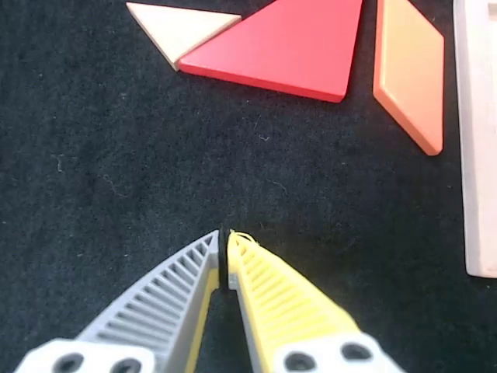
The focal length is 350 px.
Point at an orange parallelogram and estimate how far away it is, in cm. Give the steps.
Position in the image: (409, 70)
Endpoints: (373, 77), (443, 77)
Size in pixels = 443 - 373 = 70 px
Physical size ≈ 2.8 cm
Depth = focal length * physical size / size in pixels = 350 * 2.8 / 70 = 14.0 cm
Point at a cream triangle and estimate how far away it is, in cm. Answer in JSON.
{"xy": [180, 29], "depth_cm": 15.2}
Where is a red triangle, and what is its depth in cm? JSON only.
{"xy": [291, 43], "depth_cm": 15.1}
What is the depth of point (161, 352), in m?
0.076
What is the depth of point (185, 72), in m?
0.153
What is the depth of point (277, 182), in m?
0.146
